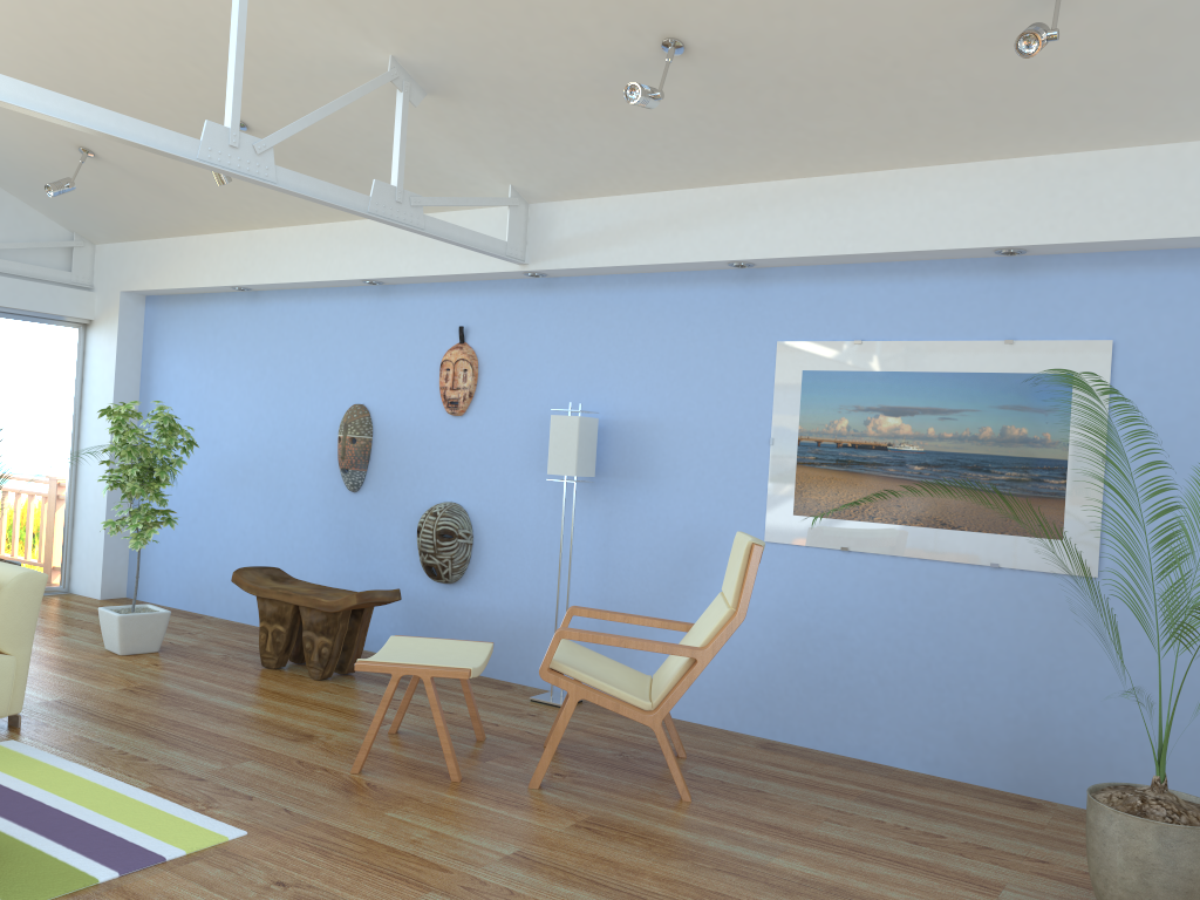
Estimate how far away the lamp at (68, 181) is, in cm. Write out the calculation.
Edges: (92, 151), (49, 197)
Actual size ≈ 37.4 cm
Apparent size = √((92 - 49)² + (197 - 151)²) = 63 px
Focal length ≈ 1040 px
Depth = focal length · actual size / apparent size = 1040 · 37.4 / 63 = 617.4 cm
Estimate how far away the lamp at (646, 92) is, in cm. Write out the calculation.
Edges: (681, 42), (629, 104)
Actual size ≈ 31.2 cm
Apparent size = √((681 - 629)² + (104 - 42)²) = 81 px
Depth = focal length · actual size / apparent size = 1040 · 31.2 / 81 = 400.6 cm
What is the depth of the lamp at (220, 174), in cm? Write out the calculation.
Edges: (248, 127), (215, 183)
Actual size ≈ 33.9 cm
Apparent size = √((248 - 215)² + (183 - 127)²) = 65 px
Depth = focal length · actual size / apparent size = 1040 · 33.9 / 65 = 542.4 cm
